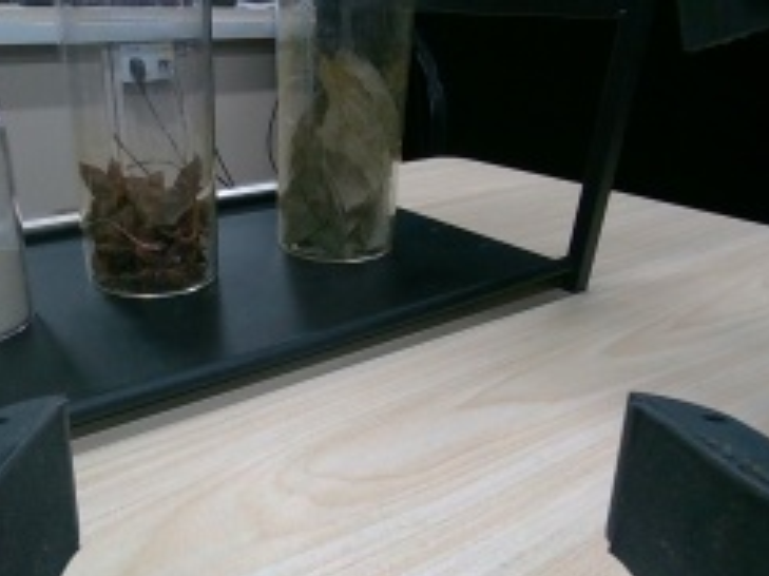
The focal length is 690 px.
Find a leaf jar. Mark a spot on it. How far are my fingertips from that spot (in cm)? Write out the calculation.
Where the fingertips would meet: pixel (345, 425), depth: about 11.4 cm
Leaf jar: pixel (137, 42), depth: about 26.8 cm
Ahead = object depth - fingertip depth = 26.8 - 11.4 = 15.4 cm
Right of the fingertips: about -6.8 cm
Down from the fingertips: about -14.0 cm
Straight-line distance = sqrt(ahead^2 + right^2 + down^2) = sqrt(15.4^2 + (-6.8)^2 + (-14.0)^2) = 21.9 cm
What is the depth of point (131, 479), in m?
0.21
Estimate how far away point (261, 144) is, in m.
1.80
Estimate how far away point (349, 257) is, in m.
0.36
